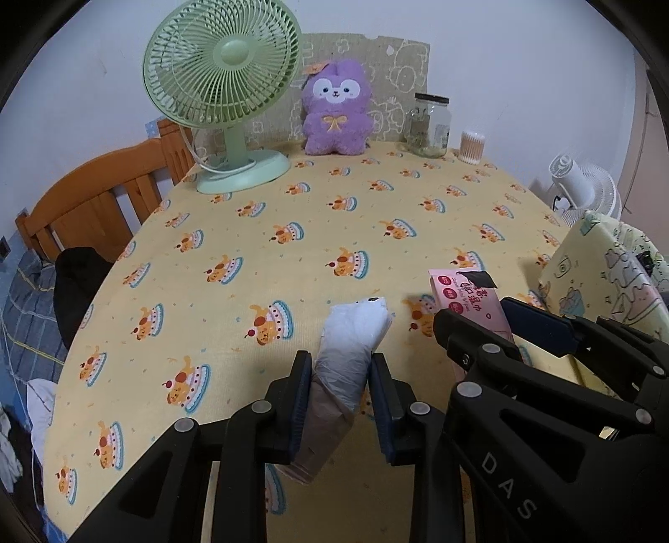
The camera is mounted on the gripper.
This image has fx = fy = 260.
Who's closer to the camera, the spot at pixel (485, 337) or the spot at pixel (361, 267)?

the spot at pixel (485, 337)

From where the camera is, is the spot at pixel (421, 225) the more distant one compared to the spot at pixel (264, 373)? Answer yes or no.

yes

whats closer to the camera the spot at pixel (473, 336) or the spot at pixel (515, 378)

the spot at pixel (515, 378)

Is the spot at pixel (175, 294) in excess of 9cm from the lens? Answer yes or no.

yes

